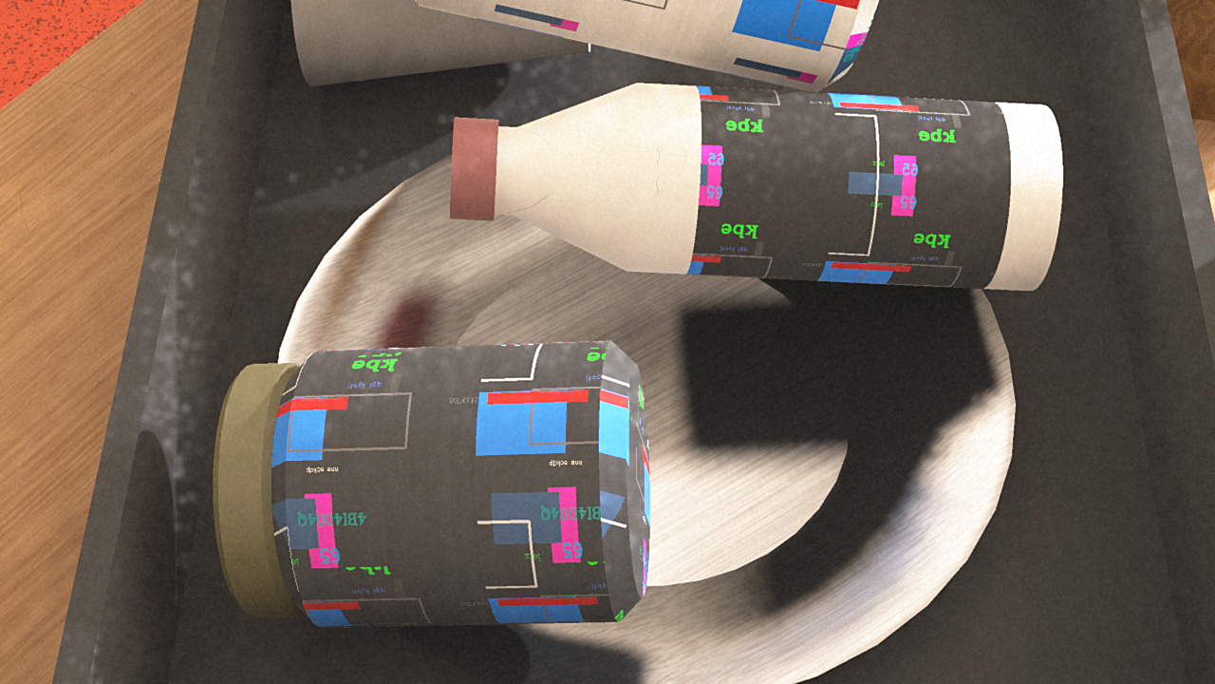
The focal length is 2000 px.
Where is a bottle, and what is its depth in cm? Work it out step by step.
Position in the image: (779, 184)
Endpoints: (452, 167), (1061, 200)
Span in the image = sqrt((1061 - 452)^2 + (200 - 167)^2) = 610 px
Real span ≈ 17.6 cm
Depth = focal length * real span / span in the image = 2000 * 17.6 / 610 = 57.7 cm
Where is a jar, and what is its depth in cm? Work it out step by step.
Position in the image: (437, 486)
Endpoints: (212, 489), (649, 480)
Span in the image = sqrt((649 - 212)^2 + (489 - 480)^2) = 437 px
Real span ≈ 11.3 cm
Depth = focal length * real span / span in the image = 2000 * 11.3 / 437 = 51.7 cm
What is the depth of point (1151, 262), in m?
0.60
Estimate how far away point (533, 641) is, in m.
0.55
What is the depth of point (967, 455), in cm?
58.1
